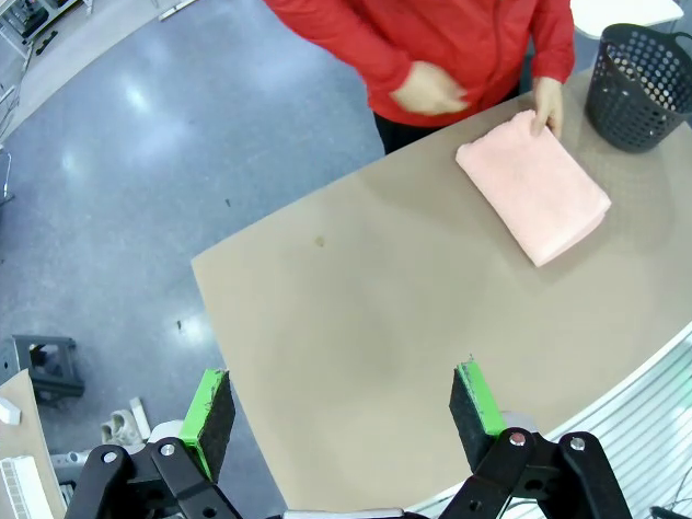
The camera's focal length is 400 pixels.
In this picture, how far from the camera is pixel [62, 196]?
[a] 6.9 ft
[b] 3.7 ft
a
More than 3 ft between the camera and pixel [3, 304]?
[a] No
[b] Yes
b
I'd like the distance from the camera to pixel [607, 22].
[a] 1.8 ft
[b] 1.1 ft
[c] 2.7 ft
c
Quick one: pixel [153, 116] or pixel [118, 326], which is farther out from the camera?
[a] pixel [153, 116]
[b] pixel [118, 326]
a
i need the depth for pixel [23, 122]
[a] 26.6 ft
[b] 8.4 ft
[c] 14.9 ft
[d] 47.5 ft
b
